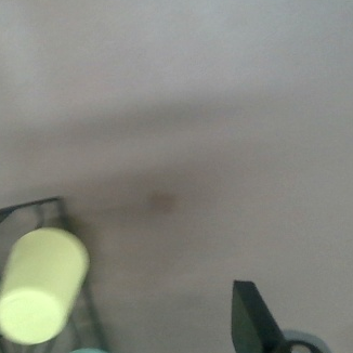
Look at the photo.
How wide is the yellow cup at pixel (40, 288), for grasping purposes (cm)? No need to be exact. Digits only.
6
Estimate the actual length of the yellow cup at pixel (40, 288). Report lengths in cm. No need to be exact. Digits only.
11
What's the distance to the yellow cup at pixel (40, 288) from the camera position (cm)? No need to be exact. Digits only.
33
